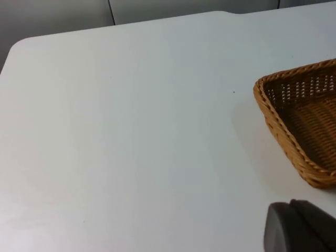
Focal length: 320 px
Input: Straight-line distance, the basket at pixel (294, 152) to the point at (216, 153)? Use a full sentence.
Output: The estimated distance from the point at (216, 153) to the basket at pixel (294, 152) is 11.5 centimetres.
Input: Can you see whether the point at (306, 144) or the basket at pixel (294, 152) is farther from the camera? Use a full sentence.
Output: Of the point at (306, 144) and the basket at pixel (294, 152), the more remote from the camera is the point at (306, 144).
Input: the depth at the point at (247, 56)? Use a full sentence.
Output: Along the camera's viewing axis, the point at (247, 56) is 62.8 centimetres out.
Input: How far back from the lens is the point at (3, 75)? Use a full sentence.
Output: The distance from the camera to the point at (3, 75) comes out to 67.5 centimetres.
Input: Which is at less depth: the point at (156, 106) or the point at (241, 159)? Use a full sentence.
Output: Between the point at (156, 106) and the point at (241, 159), the one closer to the camera is the point at (241, 159).
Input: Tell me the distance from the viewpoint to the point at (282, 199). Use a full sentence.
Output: The distance between the lens and the point at (282, 199) is 41.7 centimetres.
